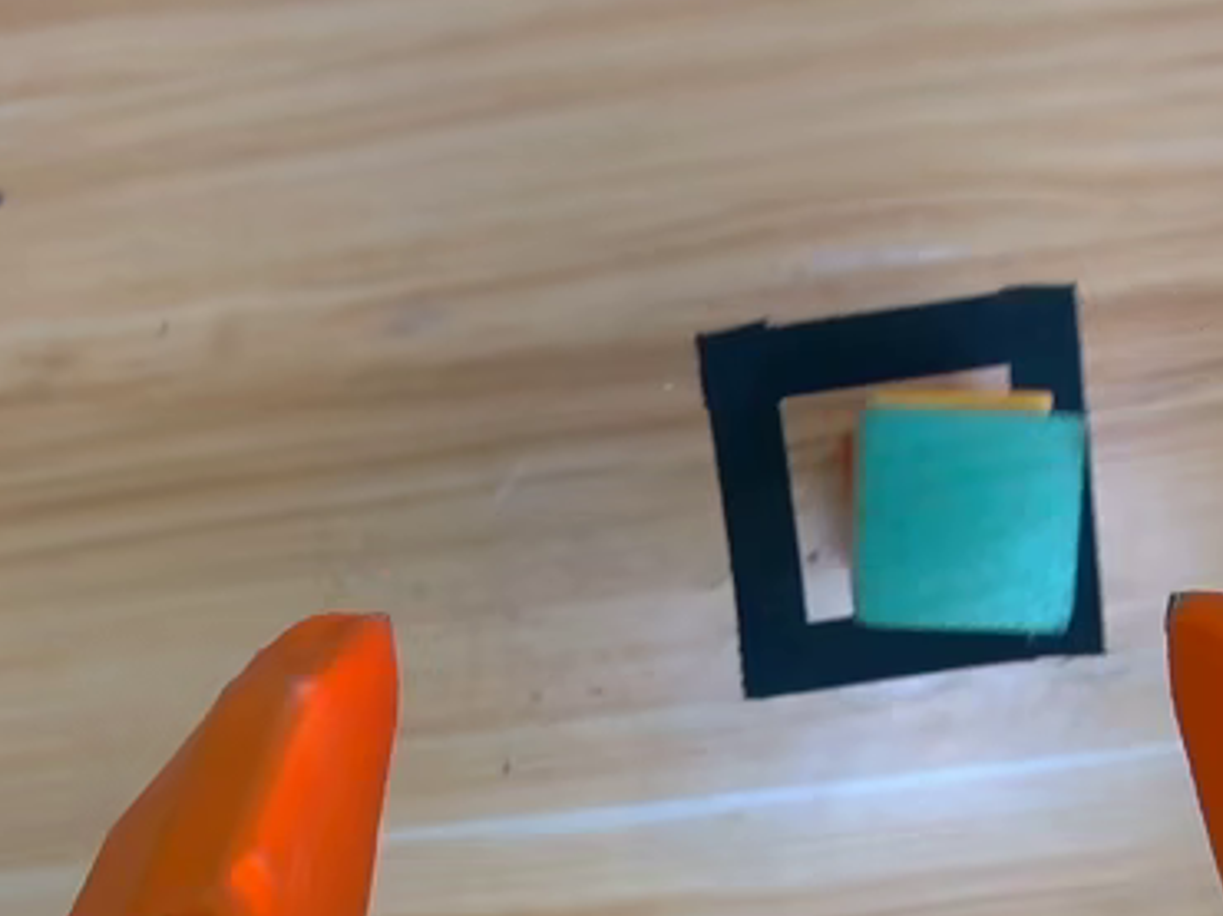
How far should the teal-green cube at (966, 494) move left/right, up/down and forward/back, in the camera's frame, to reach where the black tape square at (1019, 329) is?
right: 29mm, up: 49mm, forward: 73mm
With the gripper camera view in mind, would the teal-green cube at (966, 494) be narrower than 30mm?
no
